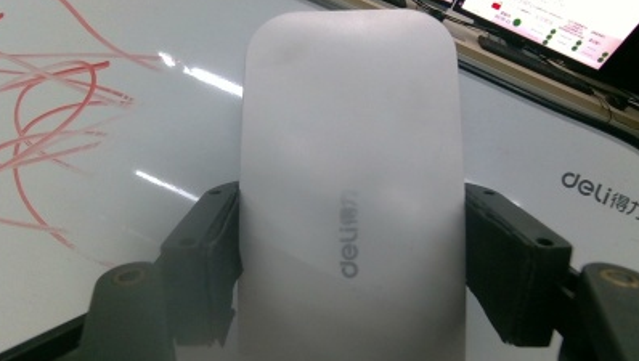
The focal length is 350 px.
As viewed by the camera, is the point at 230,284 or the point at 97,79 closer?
the point at 230,284

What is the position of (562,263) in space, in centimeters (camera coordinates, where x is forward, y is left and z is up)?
(6.7, -4.7, -1.6)

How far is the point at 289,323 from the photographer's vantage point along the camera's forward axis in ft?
0.289

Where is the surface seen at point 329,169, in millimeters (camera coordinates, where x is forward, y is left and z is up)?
(90, -3, 3)

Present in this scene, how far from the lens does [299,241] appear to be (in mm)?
88

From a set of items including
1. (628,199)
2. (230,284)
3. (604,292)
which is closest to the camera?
(604,292)

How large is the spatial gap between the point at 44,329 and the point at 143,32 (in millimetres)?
115

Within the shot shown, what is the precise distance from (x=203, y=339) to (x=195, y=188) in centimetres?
6.6

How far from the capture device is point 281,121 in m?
0.093

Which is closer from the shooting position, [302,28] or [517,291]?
[517,291]

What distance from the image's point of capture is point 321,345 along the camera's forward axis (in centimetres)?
8.7

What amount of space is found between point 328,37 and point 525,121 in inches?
3.10

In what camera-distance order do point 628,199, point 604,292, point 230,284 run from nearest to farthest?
point 604,292
point 230,284
point 628,199

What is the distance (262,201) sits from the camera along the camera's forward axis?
0.091 m

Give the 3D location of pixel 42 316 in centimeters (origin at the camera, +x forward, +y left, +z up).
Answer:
(12.4, 10.1, -5.0)

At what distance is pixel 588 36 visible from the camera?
125.4 cm

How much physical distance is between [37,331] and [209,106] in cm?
10.3

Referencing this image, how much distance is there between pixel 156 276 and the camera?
0.063 meters

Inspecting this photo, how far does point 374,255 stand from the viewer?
0.087m

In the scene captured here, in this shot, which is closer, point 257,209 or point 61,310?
point 257,209

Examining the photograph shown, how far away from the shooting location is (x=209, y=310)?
0.233 feet

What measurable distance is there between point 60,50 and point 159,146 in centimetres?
5.4
